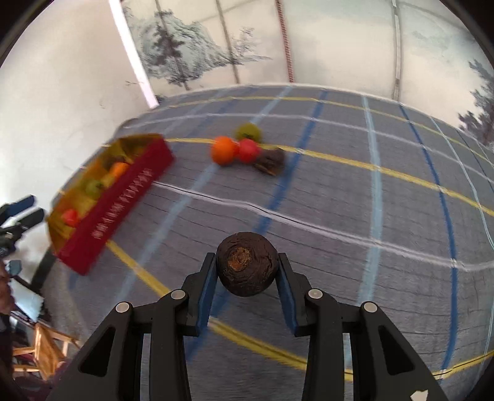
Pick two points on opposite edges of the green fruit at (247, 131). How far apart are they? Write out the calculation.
True size ≈ 3.5 cm
Edge pixels: (235, 130), (261, 134)
Size in the image = √((261 − 235)² + (134 − 130)²) = 26 px
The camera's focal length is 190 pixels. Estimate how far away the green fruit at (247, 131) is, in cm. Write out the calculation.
Depth = focal length × true size / size in the image = 190 × 3.5 / 26 = 25.6 cm
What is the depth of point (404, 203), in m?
0.15
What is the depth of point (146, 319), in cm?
6.2
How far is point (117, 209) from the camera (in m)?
0.20
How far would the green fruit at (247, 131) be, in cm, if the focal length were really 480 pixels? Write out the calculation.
Depth = focal length × true size / size in the image = 480 × 3.5 / 26 = 64.6 cm
